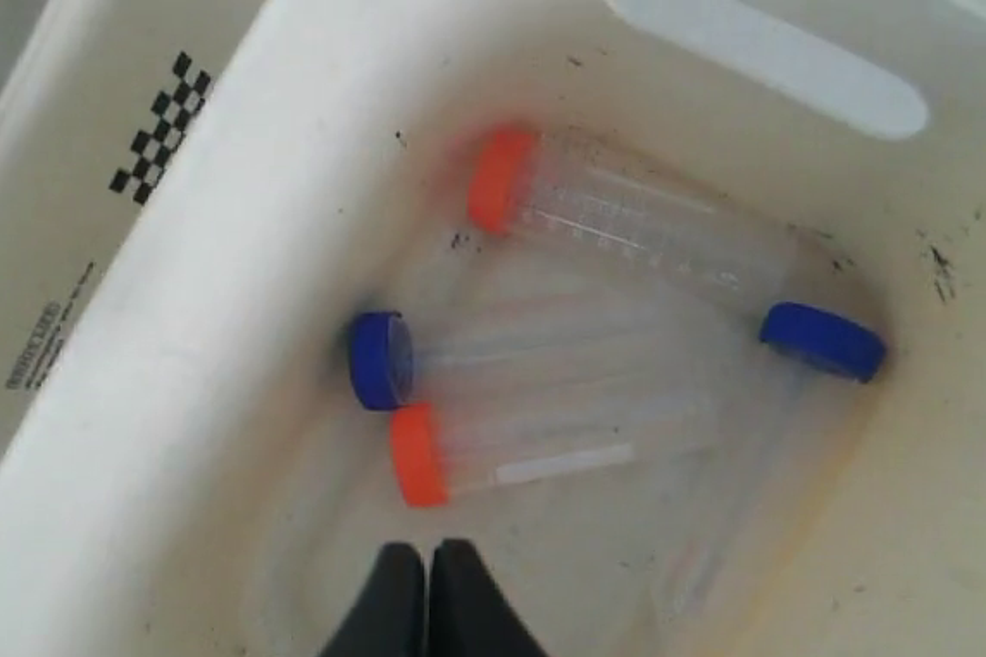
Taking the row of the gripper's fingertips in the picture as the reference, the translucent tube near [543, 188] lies above it.
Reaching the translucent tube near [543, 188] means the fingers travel 1.6 inches right, 1.2 inches up and 7.8 inches forward.
